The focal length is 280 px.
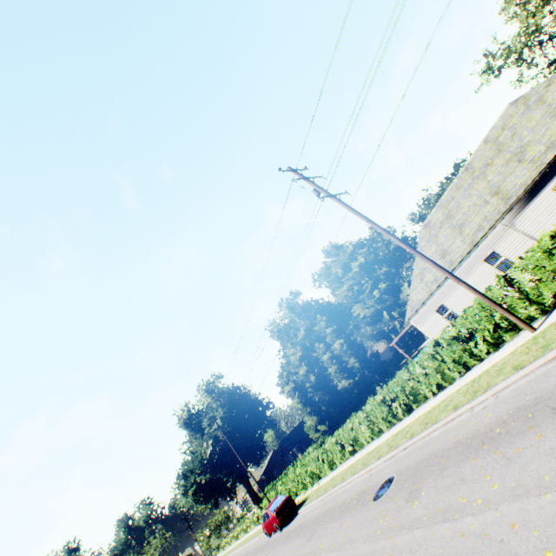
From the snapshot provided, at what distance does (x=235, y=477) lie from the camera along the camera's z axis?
46.0 m

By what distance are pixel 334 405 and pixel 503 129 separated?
122ft

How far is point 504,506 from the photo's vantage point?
461 centimetres

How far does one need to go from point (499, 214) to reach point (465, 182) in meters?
5.18

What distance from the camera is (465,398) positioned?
964 centimetres

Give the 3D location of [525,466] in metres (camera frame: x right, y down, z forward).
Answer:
(4.38, 3.33, 4.92)

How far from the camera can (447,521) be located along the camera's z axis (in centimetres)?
550

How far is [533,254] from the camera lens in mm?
9156

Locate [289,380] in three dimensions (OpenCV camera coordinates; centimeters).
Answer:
(184, 1604, 4369)

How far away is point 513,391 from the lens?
7.43m

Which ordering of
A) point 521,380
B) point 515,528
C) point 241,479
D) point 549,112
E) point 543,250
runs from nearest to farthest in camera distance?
point 515,528 → point 521,380 → point 543,250 → point 549,112 → point 241,479

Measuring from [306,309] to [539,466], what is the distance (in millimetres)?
58913

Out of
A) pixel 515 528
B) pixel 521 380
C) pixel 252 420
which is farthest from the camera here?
pixel 252 420

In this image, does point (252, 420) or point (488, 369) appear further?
point (252, 420)

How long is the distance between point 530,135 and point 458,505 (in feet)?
65.4

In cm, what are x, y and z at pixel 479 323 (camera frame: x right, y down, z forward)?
(794, 180, 1097)

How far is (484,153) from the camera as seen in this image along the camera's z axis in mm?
19594

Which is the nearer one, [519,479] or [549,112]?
[519,479]

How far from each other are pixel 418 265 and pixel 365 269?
98.2ft

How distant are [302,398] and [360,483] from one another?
29196 mm

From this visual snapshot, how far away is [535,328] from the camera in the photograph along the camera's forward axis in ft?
29.9

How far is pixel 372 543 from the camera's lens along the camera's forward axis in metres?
7.37
